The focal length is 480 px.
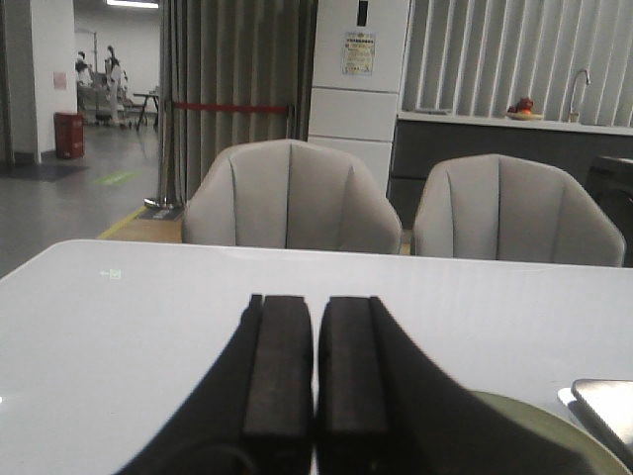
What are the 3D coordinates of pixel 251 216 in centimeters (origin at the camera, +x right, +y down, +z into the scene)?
(-15.2, 0.1, 112.0)

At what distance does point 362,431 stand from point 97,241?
86.1 cm

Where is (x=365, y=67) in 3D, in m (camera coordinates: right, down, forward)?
(0.301, -0.925, 3.045)

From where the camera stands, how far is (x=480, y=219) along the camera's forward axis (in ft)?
3.927

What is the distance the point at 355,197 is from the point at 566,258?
1.688 ft

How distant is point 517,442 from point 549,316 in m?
0.707

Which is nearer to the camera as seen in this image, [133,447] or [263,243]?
[133,447]

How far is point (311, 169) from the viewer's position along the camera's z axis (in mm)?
1160

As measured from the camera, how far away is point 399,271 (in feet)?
2.701

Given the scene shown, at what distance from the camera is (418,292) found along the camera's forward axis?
740 millimetres

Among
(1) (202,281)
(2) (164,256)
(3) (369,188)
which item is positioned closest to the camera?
(1) (202,281)

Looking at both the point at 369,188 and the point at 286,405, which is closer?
the point at 286,405

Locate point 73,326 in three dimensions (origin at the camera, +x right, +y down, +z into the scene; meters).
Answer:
(-0.283, 0.128, 0.568)

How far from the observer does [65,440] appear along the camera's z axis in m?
0.391

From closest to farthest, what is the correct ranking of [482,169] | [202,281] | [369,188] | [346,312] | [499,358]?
[346,312] < [499,358] < [202,281] < [369,188] < [482,169]

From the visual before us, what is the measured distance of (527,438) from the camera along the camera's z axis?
6.6 cm

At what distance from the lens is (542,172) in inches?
47.47

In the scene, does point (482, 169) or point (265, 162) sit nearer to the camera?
point (265, 162)

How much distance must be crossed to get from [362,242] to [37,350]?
2.347 ft

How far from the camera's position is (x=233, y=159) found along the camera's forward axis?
3.658 ft

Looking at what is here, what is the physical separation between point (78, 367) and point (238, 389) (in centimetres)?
48.5

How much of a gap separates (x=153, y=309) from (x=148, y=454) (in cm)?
59.4

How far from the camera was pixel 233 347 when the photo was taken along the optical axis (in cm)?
9.2
